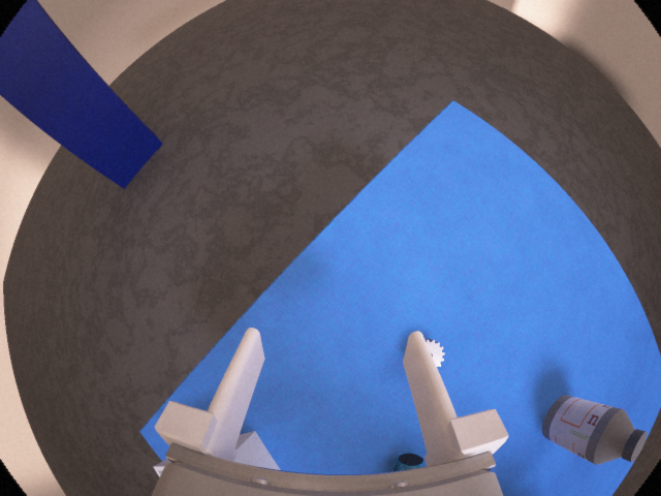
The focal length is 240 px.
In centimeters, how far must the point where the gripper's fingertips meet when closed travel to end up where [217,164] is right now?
122.8

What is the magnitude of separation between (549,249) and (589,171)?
5.341 ft

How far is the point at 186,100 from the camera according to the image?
131.9 centimetres

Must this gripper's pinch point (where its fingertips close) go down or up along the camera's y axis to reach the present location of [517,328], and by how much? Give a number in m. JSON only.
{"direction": "down", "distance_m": 0.038}

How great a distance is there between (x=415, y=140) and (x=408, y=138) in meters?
0.87

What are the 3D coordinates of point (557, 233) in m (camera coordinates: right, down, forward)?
(0.287, -0.019, 0.213)

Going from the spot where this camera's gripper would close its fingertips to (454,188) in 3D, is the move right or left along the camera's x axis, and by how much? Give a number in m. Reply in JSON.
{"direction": "right", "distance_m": 0.137}

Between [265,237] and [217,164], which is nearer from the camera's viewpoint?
[265,237]

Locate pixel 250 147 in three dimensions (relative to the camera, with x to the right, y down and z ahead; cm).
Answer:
(-39.6, -49.8, 109.1)

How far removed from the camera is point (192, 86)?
1.37 m

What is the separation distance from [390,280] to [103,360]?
5.380 feet

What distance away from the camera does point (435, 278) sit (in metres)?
0.22

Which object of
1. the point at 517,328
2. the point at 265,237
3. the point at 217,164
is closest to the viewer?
the point at 517,328

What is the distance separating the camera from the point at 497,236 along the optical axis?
223 mm

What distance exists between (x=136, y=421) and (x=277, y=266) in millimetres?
1192

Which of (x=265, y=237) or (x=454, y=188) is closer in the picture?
(x=454, y=188)

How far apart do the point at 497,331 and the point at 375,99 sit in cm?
125.2

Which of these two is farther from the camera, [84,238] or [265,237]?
[84,238]

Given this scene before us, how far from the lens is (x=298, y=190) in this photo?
0.99 meters

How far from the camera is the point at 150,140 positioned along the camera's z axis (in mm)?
1111

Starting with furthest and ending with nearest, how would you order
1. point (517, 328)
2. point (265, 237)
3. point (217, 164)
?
point (217, 164) → point (265, 237) → point (517, 328)

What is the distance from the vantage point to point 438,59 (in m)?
1.19

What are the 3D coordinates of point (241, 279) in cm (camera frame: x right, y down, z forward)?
(-35.2, 12.4, 91.2)

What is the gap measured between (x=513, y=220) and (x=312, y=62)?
1.60m

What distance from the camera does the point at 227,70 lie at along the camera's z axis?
136.0cm

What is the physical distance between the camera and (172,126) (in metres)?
1.25

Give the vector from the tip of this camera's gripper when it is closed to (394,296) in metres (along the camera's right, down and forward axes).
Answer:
(0.058, -0.002, 0.115)
